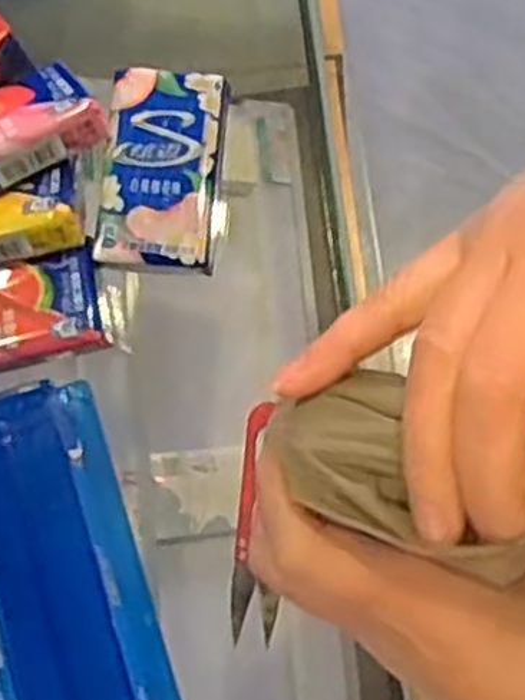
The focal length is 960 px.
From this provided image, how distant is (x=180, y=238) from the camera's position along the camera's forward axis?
1.394ft

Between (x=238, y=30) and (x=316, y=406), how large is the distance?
0.552m

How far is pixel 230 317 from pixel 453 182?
2.283 ft

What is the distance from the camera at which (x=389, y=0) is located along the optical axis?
1.339 m

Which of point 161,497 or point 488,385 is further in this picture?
point 161,497

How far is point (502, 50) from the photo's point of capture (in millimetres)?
1319

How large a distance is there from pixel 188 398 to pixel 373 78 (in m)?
0.747

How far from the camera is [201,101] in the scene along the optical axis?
1.418 ft

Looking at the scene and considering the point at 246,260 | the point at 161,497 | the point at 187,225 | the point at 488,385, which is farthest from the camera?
the point at 246,260

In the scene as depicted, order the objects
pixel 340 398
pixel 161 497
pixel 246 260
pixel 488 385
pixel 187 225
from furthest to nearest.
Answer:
pixel 246 260 → pixel 161 497 → pixel 187 225 → pixel 340 398 → pixel 488 385

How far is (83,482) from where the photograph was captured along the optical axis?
417mm

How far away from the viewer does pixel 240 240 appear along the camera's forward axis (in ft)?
2.362

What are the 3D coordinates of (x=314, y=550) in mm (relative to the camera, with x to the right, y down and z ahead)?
(15, 55, 275)

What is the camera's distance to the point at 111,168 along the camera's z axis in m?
0.428

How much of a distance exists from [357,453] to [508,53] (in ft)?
3.927

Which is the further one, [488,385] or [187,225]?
[187,225]

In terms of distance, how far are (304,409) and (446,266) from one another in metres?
0.056

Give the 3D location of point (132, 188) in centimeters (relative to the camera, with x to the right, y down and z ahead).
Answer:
(-5.8, -7.2, 42.6)

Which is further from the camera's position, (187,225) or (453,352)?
(187,225)

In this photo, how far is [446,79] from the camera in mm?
1301

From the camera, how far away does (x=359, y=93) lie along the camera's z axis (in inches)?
49.92

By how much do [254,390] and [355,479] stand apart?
44.4 cm

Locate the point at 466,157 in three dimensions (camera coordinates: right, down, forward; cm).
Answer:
(28.6, -26.9, 130.5)
